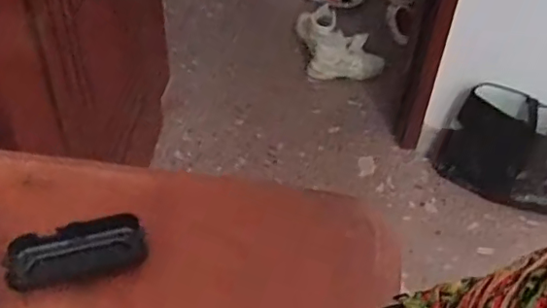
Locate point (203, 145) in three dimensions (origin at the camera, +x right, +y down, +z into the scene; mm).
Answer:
(-204, -25, 1688)

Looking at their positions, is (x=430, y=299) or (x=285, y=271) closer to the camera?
(x=430, y=299)

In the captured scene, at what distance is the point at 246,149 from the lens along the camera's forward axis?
1.70 m

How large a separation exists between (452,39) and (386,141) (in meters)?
0.44

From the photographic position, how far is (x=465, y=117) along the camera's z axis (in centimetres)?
143.5

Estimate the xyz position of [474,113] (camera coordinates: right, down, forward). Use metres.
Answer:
(0.504, -0.102, 1.426)

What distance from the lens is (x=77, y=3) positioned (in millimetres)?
1343

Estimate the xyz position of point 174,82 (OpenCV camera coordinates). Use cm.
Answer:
(-29.1, -21.1, 170.3)

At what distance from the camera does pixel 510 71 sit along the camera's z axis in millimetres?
1407

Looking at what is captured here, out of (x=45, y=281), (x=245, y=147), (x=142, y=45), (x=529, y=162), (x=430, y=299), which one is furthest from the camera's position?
(x=245, y=147)

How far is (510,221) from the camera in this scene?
1425mm

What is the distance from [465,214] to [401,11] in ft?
3.15

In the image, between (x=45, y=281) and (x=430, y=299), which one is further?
(x=45, y=281)

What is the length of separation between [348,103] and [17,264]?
141.3 centimetres

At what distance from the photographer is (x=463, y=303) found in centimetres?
36.4

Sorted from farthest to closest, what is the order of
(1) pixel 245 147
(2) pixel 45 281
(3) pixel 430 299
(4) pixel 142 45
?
(1) pixel 245 147 → (4) pixel 142 45 → (2) pixel 45 281 → (3) pixel 430 299

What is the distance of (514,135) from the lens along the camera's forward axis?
4.629ft

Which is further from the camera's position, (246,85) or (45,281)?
(246,85)

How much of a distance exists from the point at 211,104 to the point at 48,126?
2.621 feet

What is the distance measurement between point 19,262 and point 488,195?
1.27m

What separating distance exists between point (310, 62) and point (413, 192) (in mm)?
590

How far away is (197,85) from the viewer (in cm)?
173.4

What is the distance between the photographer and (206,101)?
1726mm
